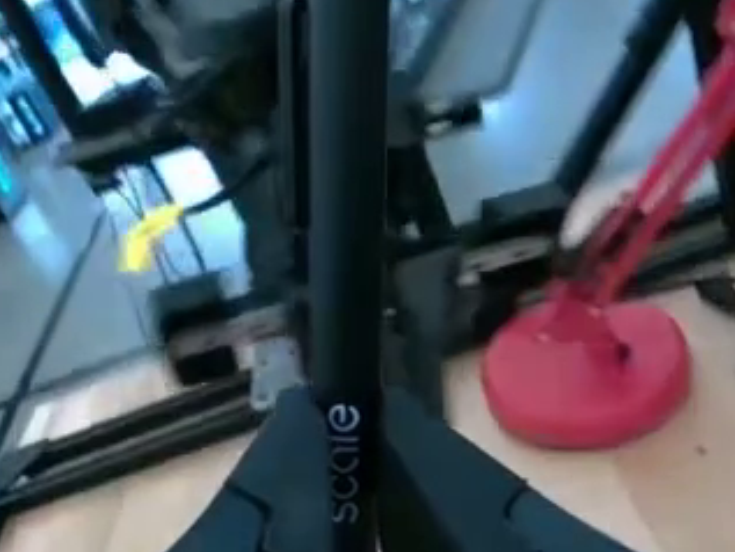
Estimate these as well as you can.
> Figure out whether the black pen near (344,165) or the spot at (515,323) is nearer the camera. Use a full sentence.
Looking at the spot at (515,323) and the black pen near (344,165), the camera sits closer to the black pen near (344,165).
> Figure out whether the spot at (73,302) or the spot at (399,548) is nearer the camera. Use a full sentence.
Looking at the spot at (399,548) and the spot at (73,302), the camera sits closer to the spot at (399,548).
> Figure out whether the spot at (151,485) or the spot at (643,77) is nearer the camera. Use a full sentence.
Looking at the spot at (643,77) and the spot at (151,485), the camera sits closer to the spot at (643,77).
